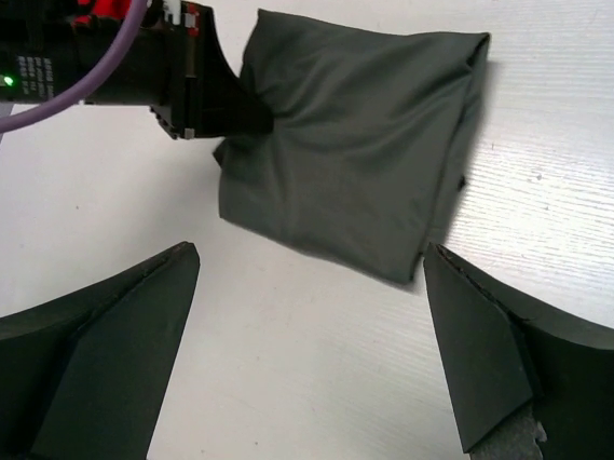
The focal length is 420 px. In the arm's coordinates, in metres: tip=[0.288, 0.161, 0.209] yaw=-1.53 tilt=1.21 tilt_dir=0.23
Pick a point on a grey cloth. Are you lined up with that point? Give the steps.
Grey cloth: pixel (353, 184)
Spot straight below the gripper: (437, 292)
Gap right in the picture ≈ -0.064 m
Gap up in the picture ≈ 0.093 m
Picture right, in the arm's axes = (cos(yaw), sin(yaw)) = (cos(-1.53), sin(-1.53)) = (0.041, -0.999)
Picture up, in the arm's axes = (-sin(yaw), cos(yaw)) = (0.999, 0.041)
Move = gap right · picture right + gap up · picture up = -0.064 · (0.041, -0.999) + 0.093 · (0.999, 0.041) = (0.090, 0.068) m
Target = tip + move = (0.288, 0.161) + (0.090, 0.068) = (0.378, 0.229) m
Distance to move = √(0.090² + 0.068²) = 0.113 m
Lined up (within 0.02 m)? 0.113 ≥ 0.02, so no
